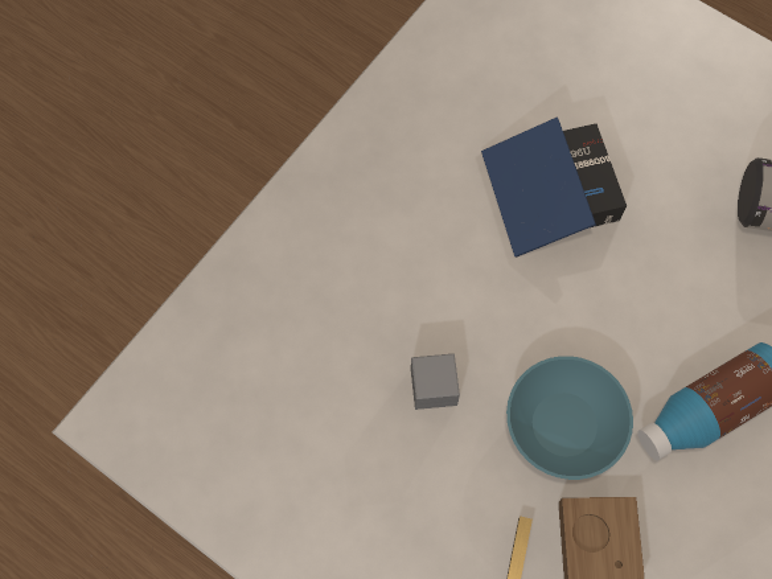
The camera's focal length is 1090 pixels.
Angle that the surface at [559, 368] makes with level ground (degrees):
59
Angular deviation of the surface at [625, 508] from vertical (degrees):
90
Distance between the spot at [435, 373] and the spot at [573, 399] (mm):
130
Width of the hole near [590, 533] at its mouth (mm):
32
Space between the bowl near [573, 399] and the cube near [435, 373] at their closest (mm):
42
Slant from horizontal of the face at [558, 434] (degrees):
0
